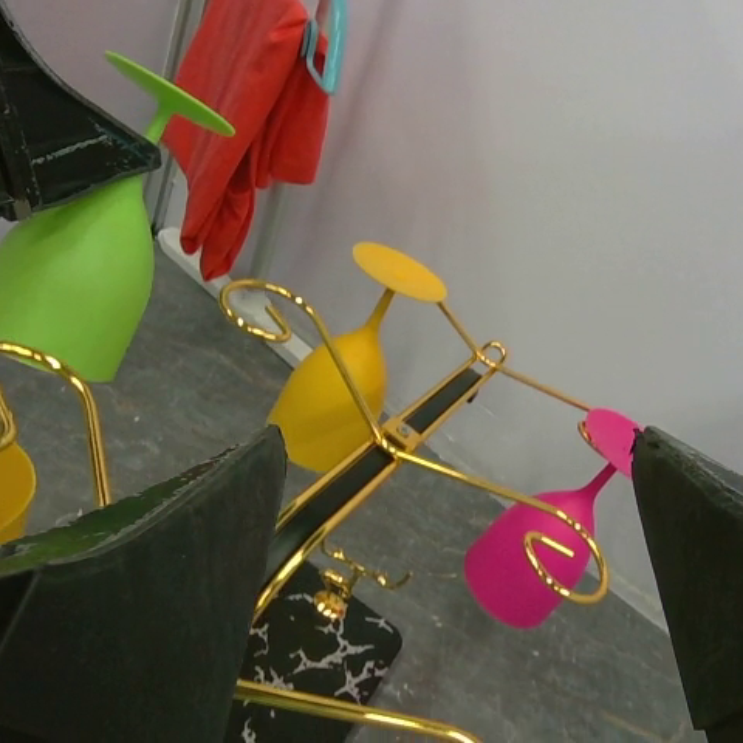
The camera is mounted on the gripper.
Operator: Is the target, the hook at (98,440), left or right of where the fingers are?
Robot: left
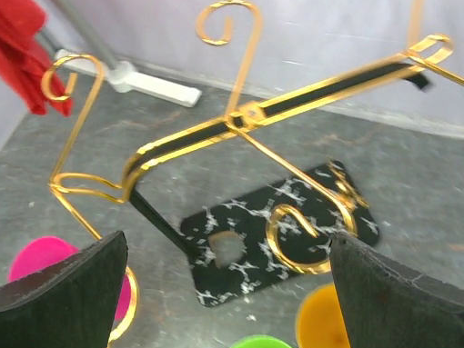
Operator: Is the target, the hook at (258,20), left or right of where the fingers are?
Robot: right
